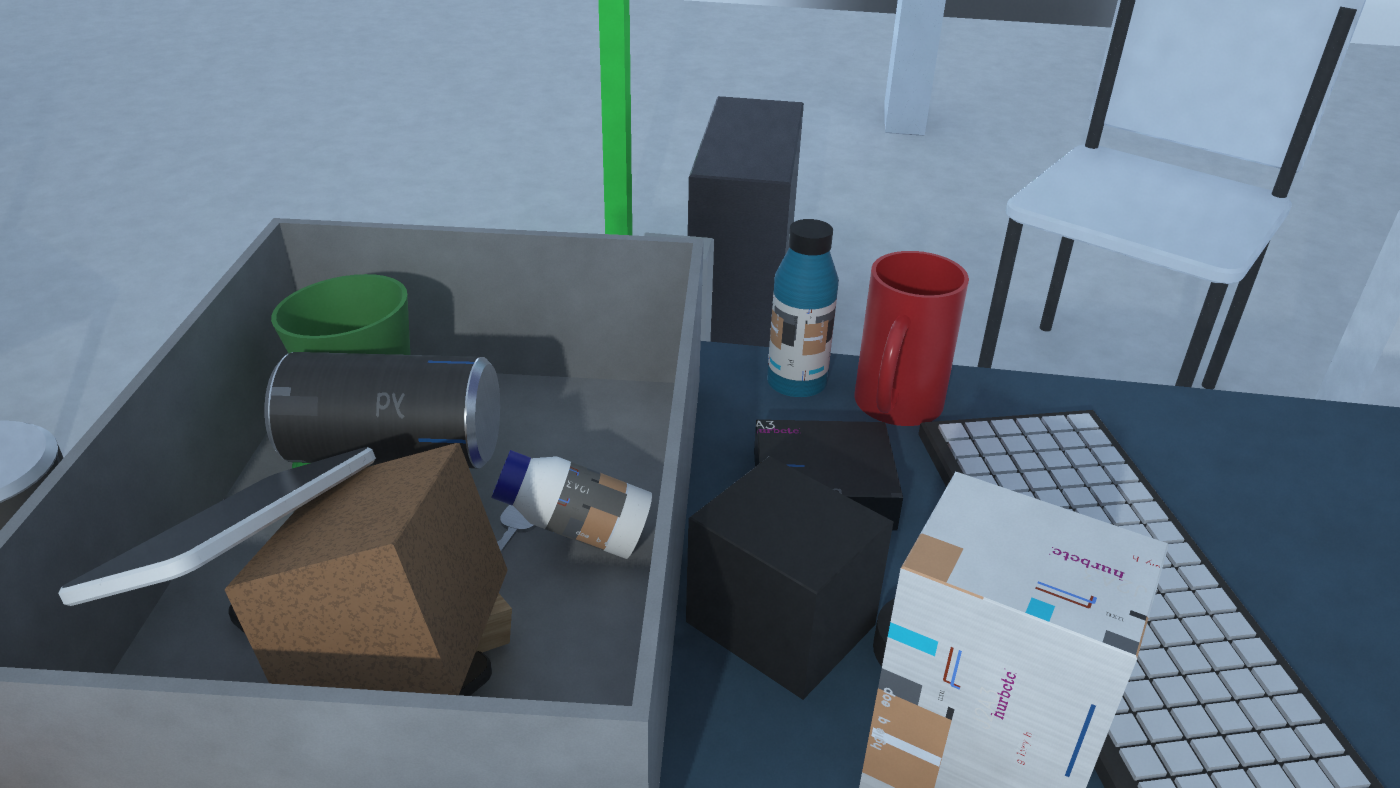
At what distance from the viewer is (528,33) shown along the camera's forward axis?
432.3 cm

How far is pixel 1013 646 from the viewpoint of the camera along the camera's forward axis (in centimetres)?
40.6

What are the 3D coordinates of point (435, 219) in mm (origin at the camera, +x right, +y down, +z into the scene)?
(-733, -484, 2919)

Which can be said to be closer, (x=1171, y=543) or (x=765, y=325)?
(x=1171, y=543)

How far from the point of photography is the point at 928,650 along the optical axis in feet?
1.412

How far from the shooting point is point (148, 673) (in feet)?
1.823

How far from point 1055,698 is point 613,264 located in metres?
0.432

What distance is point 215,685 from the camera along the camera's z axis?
0.407m

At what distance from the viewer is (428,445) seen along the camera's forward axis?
0.598 meters

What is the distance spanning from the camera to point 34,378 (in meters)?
2.254

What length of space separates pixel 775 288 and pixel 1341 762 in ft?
1.422

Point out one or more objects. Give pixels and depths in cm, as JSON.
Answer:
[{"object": "box", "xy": [785, 573], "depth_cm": 52.1}]

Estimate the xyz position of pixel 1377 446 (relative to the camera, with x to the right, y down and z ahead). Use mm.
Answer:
(484, 37, 752)

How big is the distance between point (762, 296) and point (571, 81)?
1979 mm

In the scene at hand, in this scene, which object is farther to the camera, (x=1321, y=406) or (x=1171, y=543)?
(x=1321, y=406)

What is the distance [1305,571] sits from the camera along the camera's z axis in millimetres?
646

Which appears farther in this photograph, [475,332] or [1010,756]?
[475,332]

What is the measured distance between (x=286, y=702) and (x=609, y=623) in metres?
0.217
